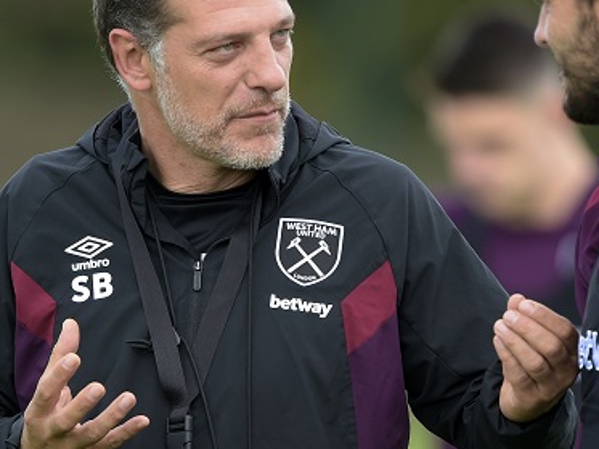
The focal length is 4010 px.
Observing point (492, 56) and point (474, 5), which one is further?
point (474, 5)

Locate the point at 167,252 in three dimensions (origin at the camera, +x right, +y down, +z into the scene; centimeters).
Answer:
(-28, 6, 838)

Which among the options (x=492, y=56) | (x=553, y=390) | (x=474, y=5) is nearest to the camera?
(x=553, y=390)

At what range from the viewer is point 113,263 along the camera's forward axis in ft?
27.4

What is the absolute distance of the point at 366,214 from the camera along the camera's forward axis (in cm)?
846

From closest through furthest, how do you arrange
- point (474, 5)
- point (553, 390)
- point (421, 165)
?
point (553, 390) < point (421, 165) < point (474, 5)

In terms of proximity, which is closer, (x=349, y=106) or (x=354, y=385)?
(x=354, y=385)

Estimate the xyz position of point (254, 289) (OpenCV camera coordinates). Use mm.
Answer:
(-93, 134, 8270)

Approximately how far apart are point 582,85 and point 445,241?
0.65 metres

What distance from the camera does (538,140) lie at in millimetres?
13776

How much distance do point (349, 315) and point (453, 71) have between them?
19.9ft

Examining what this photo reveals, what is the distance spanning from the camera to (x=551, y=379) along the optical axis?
312 inches

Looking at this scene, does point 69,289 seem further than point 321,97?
No

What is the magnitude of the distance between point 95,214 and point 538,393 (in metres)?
1.15

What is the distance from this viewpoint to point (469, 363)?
844cm

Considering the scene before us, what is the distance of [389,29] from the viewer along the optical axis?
175ft

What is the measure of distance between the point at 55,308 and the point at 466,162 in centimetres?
568

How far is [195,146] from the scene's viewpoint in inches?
338

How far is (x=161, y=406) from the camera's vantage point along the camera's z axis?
319 inches

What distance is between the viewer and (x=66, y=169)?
8.70 metres

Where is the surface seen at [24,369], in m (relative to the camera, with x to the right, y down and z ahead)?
(-0.58, 0.30, 8.41)

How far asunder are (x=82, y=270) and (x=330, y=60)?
4660 cm

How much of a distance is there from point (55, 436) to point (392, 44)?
45.4 m
